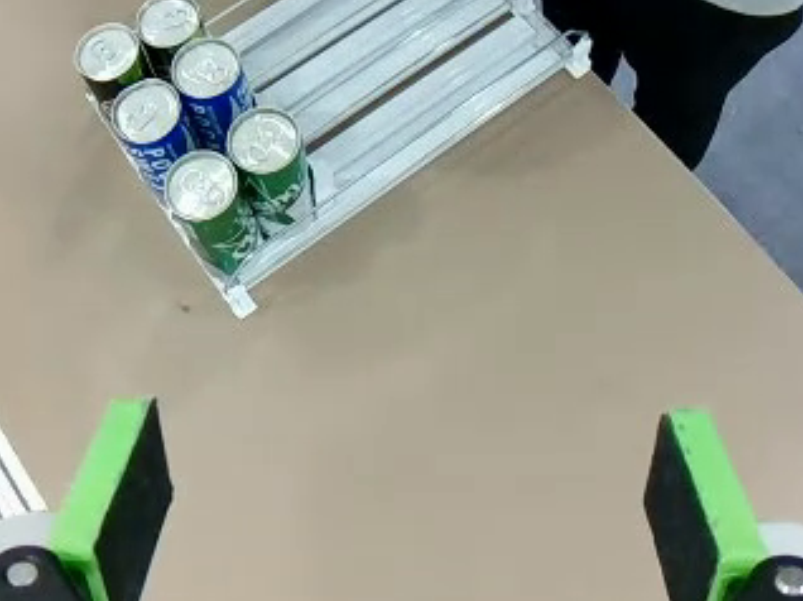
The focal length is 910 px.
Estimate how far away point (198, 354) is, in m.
0.705
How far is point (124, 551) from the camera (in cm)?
11.5
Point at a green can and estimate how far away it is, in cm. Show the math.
Pixel: (205, 200)
Edge pixels: (184, 227), (243, 198)
Size in pixels = √((243 − 184)² + (227 − 198)²) = 66 px
True size ≈ 4.5 cm
Distance from the camera = focal length × true size / size in pixels = 910 × 4.5 / 66 = 62.0 cm
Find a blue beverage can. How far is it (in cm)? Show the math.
Pixel: (205, 69)
Edge pixels: (185, 106), (246, 81)
Size in pixels = √((246 − 185)² + (106 − 81)²) = 66 px
True size ≈ 4.8 cm
Distance from the camera = focal length × true size / size in pixels = 910 × 4.8 / 66 = 66.2 cm
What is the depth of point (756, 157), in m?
1.765
